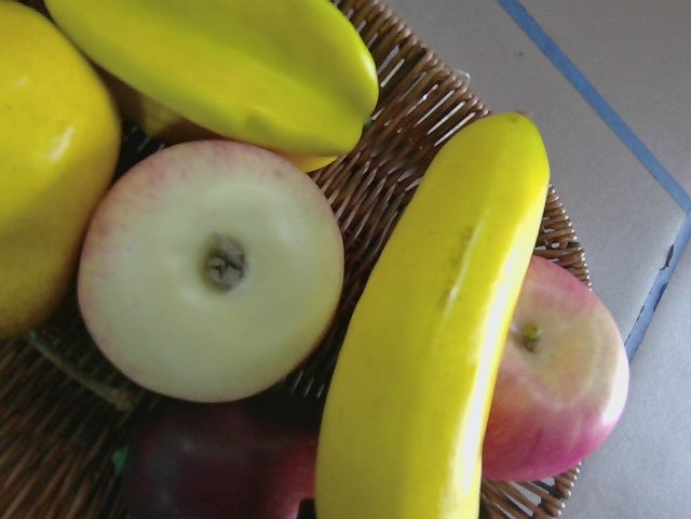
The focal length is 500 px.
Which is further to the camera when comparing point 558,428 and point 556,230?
point 556,230

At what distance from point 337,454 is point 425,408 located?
0.023 meters

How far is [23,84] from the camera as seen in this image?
11.9 cm

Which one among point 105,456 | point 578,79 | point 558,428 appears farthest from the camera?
point 578,79

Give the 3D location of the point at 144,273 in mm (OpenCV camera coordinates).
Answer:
(-51, 4, 125)

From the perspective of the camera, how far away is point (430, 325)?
10.8cm

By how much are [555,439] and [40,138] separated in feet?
0.484

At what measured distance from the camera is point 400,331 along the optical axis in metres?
0.110

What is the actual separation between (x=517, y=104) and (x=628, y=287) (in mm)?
127

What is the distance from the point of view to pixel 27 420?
0.172m

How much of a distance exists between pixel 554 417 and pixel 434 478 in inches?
1.70

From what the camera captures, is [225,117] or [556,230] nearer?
[225,117]

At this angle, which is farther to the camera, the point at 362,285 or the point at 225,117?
the point at 362,285

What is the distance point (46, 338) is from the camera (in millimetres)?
169

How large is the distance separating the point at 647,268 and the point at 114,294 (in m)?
0.295

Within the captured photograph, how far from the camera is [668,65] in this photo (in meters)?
0.308

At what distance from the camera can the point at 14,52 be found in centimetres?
11.9

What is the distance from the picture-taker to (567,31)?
0.912ft

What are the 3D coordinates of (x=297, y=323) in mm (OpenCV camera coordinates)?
(-13, 18, 136)

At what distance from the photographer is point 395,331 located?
0.110 m

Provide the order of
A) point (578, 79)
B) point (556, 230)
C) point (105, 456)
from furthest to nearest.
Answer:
1. point (578, 79)
2. point (556, 230)
3. point (105, 456)

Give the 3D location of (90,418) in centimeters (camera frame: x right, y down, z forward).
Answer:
(-9.2, 5.8, 17.9)

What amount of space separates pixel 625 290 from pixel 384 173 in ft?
0.565
